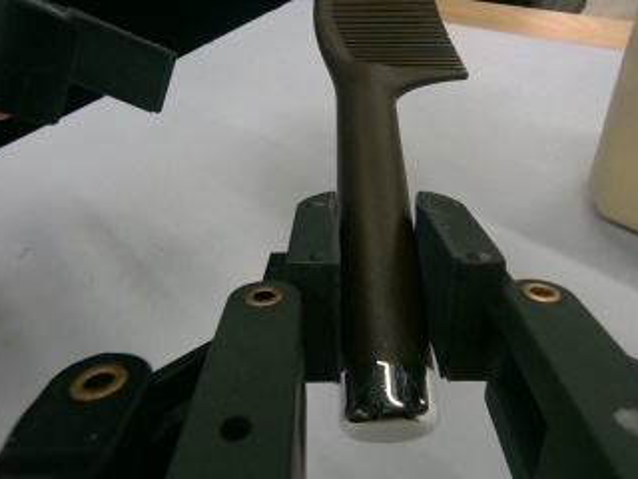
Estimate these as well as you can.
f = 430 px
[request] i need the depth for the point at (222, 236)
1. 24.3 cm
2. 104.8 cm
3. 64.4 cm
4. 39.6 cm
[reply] 1. 24.3 cm
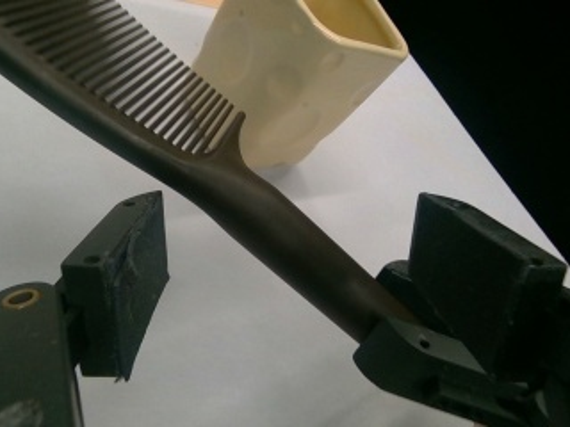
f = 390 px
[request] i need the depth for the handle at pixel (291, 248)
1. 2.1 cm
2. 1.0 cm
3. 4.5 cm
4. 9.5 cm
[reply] 4. 9.5 cm
